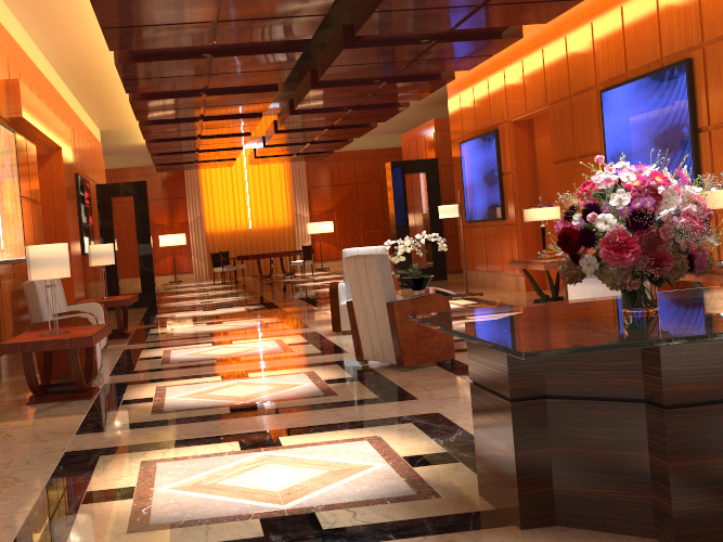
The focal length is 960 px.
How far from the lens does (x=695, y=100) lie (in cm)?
971

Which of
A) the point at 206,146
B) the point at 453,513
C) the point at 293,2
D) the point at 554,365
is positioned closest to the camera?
the point at 554,365

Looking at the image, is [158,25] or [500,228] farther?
[500,228]

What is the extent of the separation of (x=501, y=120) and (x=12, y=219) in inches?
325

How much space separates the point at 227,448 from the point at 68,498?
3.57 ft

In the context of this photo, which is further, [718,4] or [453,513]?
[718,4]

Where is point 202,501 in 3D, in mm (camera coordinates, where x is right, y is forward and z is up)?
(-728, 4363, -1052)

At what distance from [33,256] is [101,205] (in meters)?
11.4

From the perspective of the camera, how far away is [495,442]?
3.89 metres

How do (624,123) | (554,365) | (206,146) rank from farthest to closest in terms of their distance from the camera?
(206,146), (624,123), (554,365)

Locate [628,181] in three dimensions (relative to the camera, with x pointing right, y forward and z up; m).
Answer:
(1.04, 3.84, 0.35)

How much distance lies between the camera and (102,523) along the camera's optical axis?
412 centimetres

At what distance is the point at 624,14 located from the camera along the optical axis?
36.0 feet

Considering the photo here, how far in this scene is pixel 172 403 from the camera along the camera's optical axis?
7088 mm

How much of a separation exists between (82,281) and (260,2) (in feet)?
25.6

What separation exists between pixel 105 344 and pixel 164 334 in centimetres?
161

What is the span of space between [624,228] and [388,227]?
2762 cm

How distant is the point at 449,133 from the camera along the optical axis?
2176cm

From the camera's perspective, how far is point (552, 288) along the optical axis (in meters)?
12.0

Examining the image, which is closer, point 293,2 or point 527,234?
point 293,2

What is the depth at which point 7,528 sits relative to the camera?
163 inches

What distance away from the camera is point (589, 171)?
12.3m

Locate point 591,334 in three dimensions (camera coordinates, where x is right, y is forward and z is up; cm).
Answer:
(80, 342, -22)
